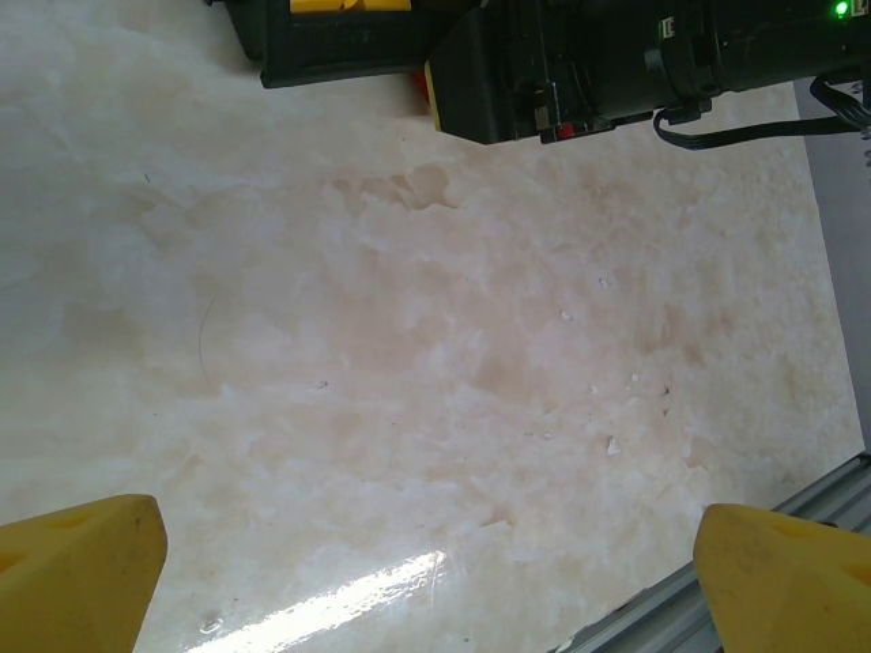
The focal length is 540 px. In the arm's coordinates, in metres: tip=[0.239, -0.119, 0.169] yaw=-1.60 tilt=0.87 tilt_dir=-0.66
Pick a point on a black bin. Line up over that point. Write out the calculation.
Black bin: pixel (340, 55)
Where the gripper would land: (207, 477)
Error right in the picture: about 0.029 m
Error up in the picture: about 0.183 m
Picture right, in the arm's axes = (cos(yaw), sin(yaw)) = (cos(-1.60), sin(-1.60)) = (-0.029, -1.000)
Picture up, in the arm's axes = (-sin(yaw), cos(yaw)) = (1.000, -0.029)
Move = error right * picture right + error up * picture up = 0.029 * (-0.029, -1.000) + 0.183 * (1.000, -0.029) = (0.182, -0.034) m
Target = tip + move = (0.239, -0.119) + (0.182, -0.034) = (0.421, -0.153) m
Length of the move = sqrt(0.182^2 + (-0.034)^2) = 0.185 m
Already lined up (within 0.02 m)? 0.185 >= 0.02, so no
